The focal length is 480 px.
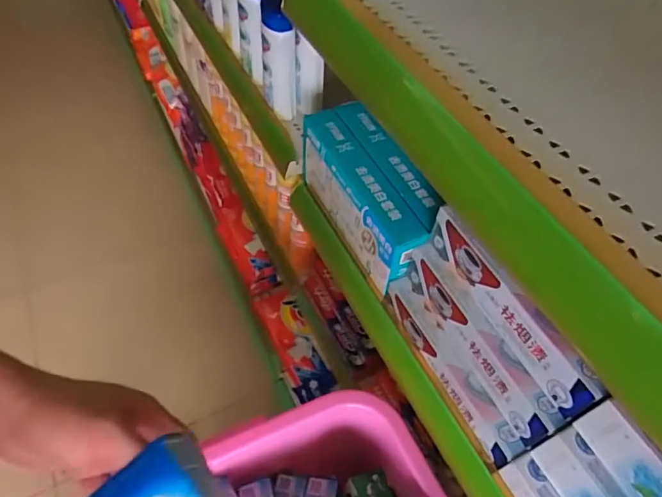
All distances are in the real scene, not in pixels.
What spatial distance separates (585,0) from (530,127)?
331 millimetres

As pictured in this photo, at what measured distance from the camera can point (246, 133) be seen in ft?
2.976

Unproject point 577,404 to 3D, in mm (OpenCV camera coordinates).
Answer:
(189, 120, 365)

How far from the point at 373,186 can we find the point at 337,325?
0.342 m

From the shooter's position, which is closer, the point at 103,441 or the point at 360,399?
the point at 103,441

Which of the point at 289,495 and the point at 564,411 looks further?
the point at 289,495

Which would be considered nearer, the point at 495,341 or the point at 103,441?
the point at 103,441

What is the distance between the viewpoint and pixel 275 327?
1.242 metres

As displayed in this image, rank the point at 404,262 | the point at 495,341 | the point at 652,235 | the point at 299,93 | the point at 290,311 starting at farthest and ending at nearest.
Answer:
the point at 290,311 → the point at 299,93 → the point at 404,262 → the point at 495,341 → the point at 652,235

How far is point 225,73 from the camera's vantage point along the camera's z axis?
0.784 meters

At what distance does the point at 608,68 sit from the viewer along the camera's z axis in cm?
54.5

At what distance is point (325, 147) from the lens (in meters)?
0.548

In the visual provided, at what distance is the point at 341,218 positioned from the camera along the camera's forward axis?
0.583m

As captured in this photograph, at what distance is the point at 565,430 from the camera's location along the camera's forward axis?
0.374 metres

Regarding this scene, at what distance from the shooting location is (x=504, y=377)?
41.3 cm

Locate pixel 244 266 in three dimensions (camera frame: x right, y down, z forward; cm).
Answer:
(-23.9, 4.9, 131.7)

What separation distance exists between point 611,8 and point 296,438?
0.601m

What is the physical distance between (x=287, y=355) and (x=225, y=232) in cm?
42.8

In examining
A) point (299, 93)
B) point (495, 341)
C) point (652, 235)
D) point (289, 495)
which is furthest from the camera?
point (299, 93)

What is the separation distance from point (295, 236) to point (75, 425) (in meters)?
0.543

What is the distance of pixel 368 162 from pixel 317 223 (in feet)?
0.534

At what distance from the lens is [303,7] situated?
0.418 metres

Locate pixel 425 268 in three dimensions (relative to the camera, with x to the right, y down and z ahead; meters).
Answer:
(0.094, 0.019, 0.473)
